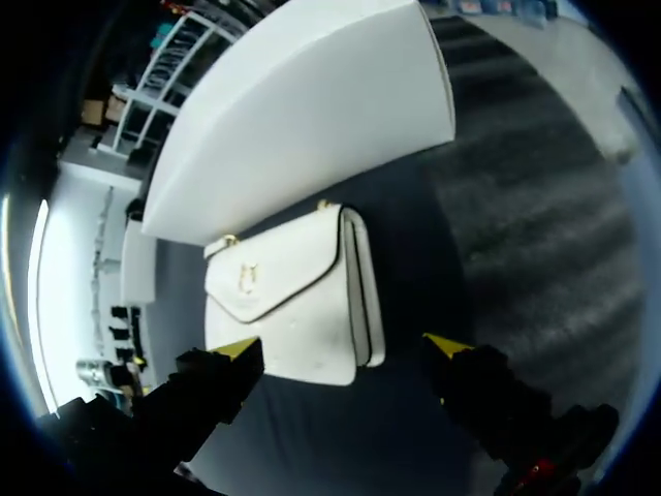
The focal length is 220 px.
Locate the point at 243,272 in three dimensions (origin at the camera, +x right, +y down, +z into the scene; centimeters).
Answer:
(-9.2, 1.5, 19.2)

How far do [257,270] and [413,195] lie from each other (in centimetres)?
15.2

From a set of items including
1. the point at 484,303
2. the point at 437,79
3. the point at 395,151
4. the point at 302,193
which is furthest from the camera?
the point at 302,193

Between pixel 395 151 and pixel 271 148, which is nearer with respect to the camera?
pixel 271 148

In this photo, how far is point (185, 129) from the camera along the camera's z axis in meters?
0.27

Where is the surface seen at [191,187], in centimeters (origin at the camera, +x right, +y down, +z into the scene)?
(-15.8, -7.3, 18.4)

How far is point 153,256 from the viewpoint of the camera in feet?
2.05

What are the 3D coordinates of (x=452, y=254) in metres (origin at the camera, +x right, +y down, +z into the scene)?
(0.089, -0.001, 0.159)

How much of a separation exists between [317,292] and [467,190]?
14.7cm

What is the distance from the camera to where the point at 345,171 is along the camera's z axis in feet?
0.69

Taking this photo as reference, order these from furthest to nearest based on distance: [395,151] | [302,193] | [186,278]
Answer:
[186,278], [302,193], [395,151]

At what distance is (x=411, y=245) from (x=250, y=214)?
201 mm

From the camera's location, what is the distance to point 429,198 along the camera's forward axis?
0.17 metres

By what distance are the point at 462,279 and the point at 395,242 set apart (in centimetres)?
6.6

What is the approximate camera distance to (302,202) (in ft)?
0.81

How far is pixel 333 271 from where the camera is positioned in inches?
5.70

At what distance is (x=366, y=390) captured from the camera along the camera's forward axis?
0.18 meters

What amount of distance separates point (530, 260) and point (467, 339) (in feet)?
0.26

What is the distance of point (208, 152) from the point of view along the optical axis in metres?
0.15

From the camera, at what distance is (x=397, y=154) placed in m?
0.19

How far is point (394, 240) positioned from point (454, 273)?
60 millimetres

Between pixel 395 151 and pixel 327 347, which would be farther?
pixel 395 151

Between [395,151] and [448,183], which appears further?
[395,151]
